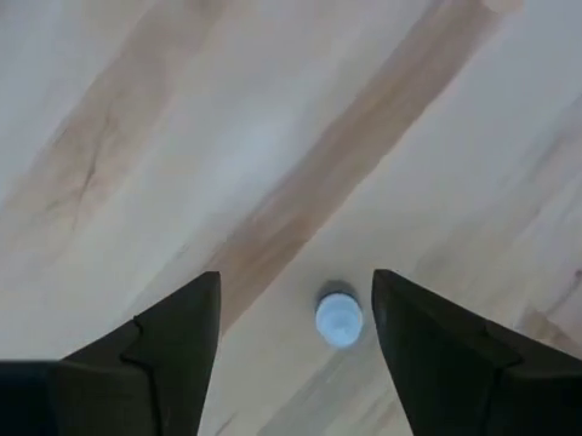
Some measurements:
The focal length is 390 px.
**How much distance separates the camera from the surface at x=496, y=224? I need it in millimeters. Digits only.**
177

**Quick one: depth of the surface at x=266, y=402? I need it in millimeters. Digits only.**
184

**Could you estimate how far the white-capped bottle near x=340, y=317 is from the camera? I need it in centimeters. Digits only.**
16.1

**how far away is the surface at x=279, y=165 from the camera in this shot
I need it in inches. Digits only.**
7.2

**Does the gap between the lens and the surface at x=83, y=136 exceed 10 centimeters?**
yep

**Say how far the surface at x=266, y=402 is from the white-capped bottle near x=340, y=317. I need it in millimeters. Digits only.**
61

